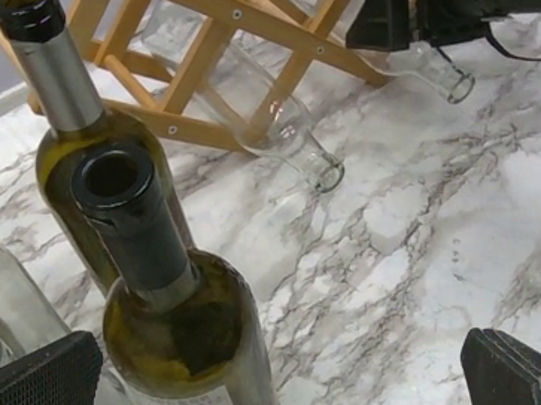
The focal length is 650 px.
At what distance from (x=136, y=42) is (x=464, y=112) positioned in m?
0.33

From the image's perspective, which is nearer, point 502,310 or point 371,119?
point 502,310

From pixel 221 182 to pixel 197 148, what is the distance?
0.172 ft

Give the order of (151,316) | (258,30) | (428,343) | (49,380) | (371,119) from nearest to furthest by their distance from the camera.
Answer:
1. (49,380)
2. (151,316)
3. (428,343)
4. (258,30)
5. (371,119)

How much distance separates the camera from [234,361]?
297mm

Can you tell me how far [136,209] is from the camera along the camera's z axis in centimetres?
22.5

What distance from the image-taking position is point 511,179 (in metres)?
0.58

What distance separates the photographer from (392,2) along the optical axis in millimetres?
504

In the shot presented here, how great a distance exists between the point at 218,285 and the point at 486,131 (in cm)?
40.8

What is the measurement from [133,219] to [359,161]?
15.88 inches

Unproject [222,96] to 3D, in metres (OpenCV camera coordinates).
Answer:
(-0.042, -0.095, 0.597)

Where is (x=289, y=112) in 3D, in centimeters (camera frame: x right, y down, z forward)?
(2.0, -8.6, 63.4)

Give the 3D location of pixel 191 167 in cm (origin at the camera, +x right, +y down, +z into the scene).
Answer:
(-7.4, -3.2, 62.4)

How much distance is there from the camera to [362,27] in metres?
0.56

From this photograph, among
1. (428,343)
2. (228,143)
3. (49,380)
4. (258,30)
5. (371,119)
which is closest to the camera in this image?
(49,380)

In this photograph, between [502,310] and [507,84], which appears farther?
[507,84]

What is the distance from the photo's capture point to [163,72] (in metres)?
0.66

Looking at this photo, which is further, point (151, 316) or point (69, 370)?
point (151, 316)

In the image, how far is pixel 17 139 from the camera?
67.3cm

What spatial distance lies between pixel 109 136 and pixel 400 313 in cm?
26.9

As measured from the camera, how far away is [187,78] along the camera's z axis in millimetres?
521

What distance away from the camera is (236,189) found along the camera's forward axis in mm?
601

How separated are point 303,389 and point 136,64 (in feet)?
1.14
